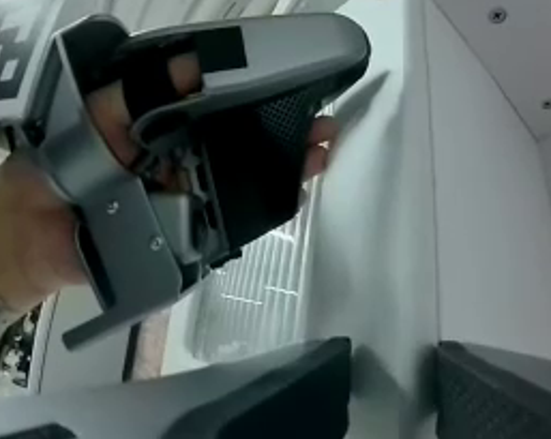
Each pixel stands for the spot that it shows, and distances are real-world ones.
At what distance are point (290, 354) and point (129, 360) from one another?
2.40 metres

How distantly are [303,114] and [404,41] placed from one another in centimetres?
6.4

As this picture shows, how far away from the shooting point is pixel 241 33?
0.400 ft

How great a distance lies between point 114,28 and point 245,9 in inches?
53.64

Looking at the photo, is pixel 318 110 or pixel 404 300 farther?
pixel 318 110

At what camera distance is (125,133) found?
0.443 ft

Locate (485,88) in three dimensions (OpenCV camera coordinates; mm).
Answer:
(157, -103, 202)

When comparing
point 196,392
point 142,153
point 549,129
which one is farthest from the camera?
point 549,129

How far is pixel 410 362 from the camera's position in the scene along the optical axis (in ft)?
0.34

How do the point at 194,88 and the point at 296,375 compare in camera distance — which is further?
the point at 194,88

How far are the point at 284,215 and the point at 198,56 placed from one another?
8.8cm

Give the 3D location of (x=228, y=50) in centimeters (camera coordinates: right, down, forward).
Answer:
(-2.1, -6.5, 12.2)

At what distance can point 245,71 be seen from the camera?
0.12 metres

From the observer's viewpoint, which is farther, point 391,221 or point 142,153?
point 142,153

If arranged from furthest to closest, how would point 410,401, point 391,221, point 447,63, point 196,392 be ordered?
point 447,63 > point 391,221 > point 410,401 > point 196,392

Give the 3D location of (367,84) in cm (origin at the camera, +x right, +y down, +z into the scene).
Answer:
(4.4, -6.9, 15.3)

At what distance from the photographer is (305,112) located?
157 millimetres

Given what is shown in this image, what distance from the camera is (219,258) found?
0.591ft

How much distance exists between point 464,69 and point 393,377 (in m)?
0.20

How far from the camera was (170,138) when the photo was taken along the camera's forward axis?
145 mm

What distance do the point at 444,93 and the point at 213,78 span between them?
0.12 metres

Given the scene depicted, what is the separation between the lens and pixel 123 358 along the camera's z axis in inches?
82.04

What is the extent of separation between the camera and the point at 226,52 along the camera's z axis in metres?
0.12
